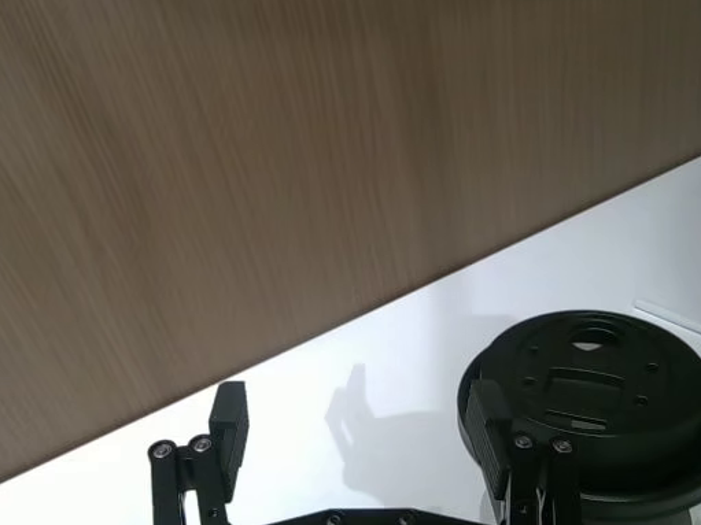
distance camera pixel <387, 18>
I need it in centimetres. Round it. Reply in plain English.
Looking through the camera, pixel <387, 18> is about 35cm away.

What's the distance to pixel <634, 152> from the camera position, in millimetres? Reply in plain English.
Relative to the camera, pixel <634, 152> sits at a depth of 503mm.

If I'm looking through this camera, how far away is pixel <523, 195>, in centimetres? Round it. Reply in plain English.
The distance between the lens and pixel <523, 195> is 46cm.

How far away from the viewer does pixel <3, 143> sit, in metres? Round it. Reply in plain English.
From where the picture was taken, pixel <3, 143> is about 0.28m away.

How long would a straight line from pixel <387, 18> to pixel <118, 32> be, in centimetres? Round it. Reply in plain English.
As the crow flies, pixel <387, 18> to pixel <118, 32> is 16cm.

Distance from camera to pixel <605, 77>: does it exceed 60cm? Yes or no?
No.

